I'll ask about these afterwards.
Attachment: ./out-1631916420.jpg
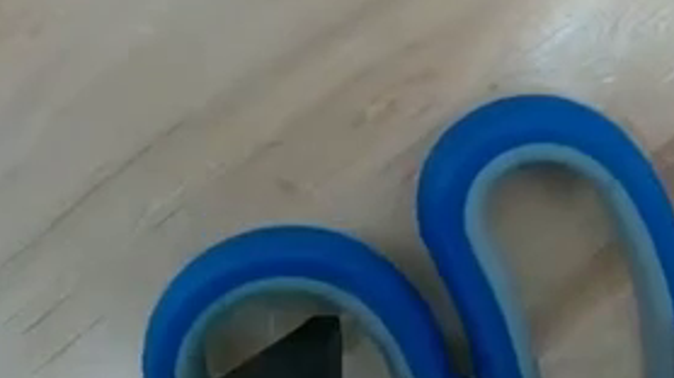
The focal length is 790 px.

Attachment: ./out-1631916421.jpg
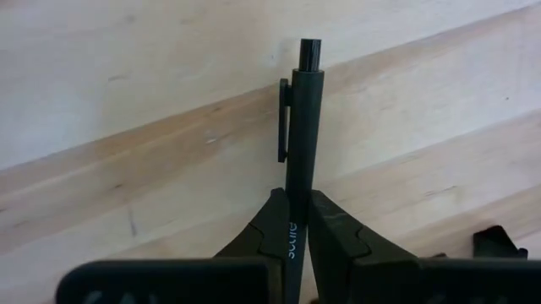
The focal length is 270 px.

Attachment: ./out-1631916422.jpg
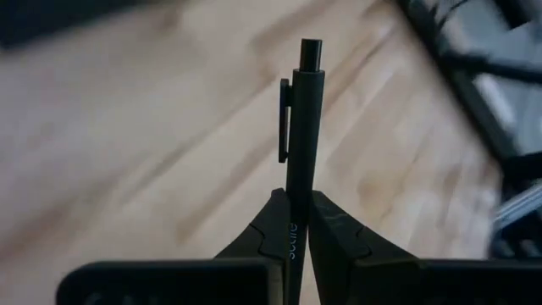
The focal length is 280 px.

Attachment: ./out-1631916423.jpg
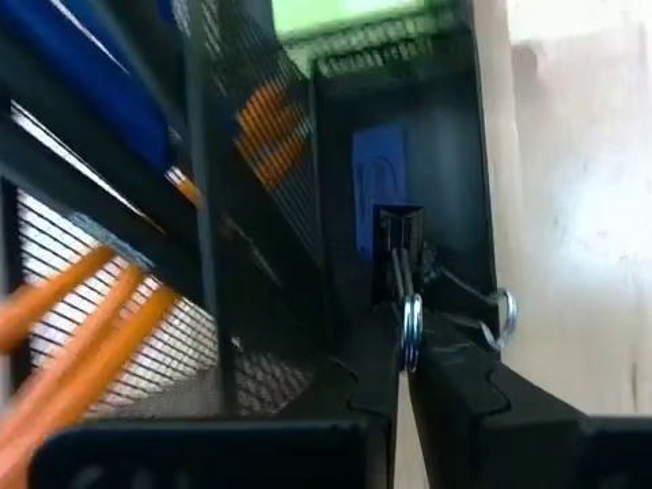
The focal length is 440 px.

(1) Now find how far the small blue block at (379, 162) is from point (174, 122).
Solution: 3.6 in
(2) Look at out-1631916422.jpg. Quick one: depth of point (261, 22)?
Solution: 10.4 in
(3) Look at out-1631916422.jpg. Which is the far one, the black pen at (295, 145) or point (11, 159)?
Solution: point (11, 159)
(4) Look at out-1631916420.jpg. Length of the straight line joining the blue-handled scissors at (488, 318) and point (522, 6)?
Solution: 1.6 in
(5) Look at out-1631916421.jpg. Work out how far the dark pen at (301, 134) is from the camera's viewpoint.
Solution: 3.6 in
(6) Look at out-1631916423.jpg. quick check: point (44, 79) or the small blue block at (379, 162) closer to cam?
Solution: point (44, 79)
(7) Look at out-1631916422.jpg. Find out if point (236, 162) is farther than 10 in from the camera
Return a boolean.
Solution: false
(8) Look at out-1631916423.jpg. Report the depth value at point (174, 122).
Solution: 3.9 in
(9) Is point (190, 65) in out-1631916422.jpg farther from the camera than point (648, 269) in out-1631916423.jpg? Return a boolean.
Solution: true
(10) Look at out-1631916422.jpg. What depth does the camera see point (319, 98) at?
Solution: 3.5 in
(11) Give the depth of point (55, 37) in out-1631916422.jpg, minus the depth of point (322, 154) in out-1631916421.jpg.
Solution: 2.2 in
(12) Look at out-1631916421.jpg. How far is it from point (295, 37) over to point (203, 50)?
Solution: 1.2 in
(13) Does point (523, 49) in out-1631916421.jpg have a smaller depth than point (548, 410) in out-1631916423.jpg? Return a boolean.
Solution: false
